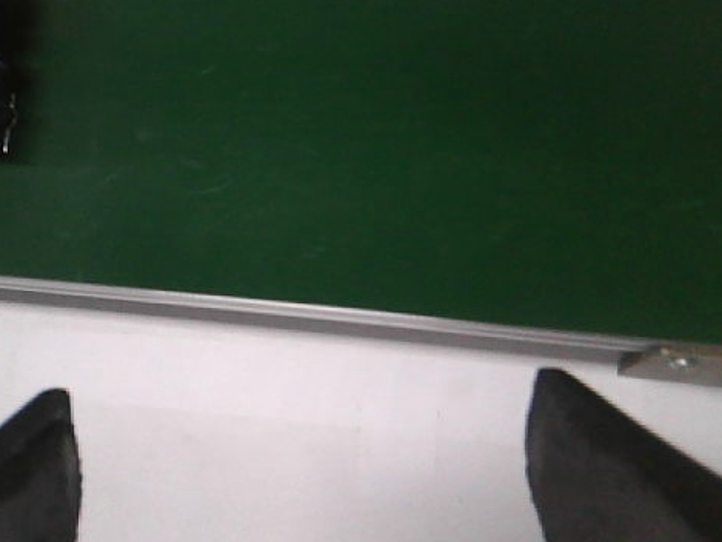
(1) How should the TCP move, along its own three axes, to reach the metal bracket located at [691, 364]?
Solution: right by 0.113 m / down by 0.042 m / forward by 0.093 m
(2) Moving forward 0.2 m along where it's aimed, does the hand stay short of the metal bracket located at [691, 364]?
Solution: nope
